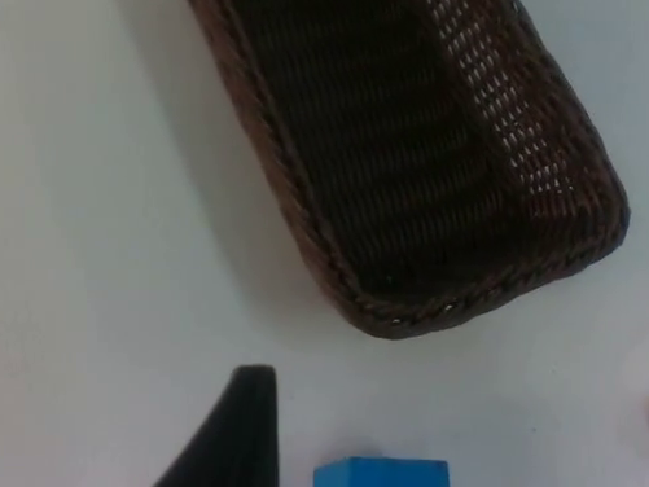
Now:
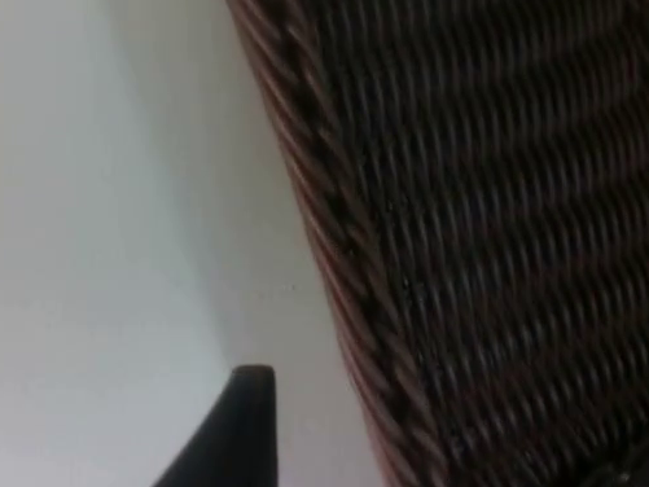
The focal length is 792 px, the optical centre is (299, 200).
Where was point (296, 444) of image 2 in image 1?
[254, 261]
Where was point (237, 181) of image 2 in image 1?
[210, 125]
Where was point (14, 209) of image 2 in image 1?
[90, 134]
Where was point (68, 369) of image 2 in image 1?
[122, 214]
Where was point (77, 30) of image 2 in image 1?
[119, 52]
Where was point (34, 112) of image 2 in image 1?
[98, 89]
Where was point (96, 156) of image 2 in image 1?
[132, 111]
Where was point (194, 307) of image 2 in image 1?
[190, 187]
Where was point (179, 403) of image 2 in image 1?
[185, 235]
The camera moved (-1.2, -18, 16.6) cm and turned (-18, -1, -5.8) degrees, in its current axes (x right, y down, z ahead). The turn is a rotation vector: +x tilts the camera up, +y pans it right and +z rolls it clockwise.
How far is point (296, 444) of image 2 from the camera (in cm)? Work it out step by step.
In image 1: (254, 261)
Lens distortion: small
With the camera's turn undone = (254, 261) rotated by (18, 1, 5.8) degrees = (274, 5)
Shift in y = 5 - 444 = -439 px
Pixels from centre = 5 - 200 = -195 px
Depth = (focal length * move down - pixels from centre * move ahead) / shift = (792 * (-18) - (-195) * 16.6) / (-439) = (-14256 - (-3237)) / (-439) = -11019 / (-439) = 25.1 cm
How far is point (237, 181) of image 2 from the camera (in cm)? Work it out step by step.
In image 1: (210, 125)
Lens distortion: small
With the camera's turn undone = (210, 125) rotated by (18, 1, 5.8) degrees = (239, -151)
Shift in y = -151 - 181 = -332 px
Pixels from centre = -151 - 200 = -351 px
Depth = (focal length * move down - pixels from centre * move ahead) / shift = (792 * (-18) - (-351) * 16.6) / (-332) = (-14256 - (-5826.6)) / (-332) = -8429.4 / (-332) = 25.4 cm
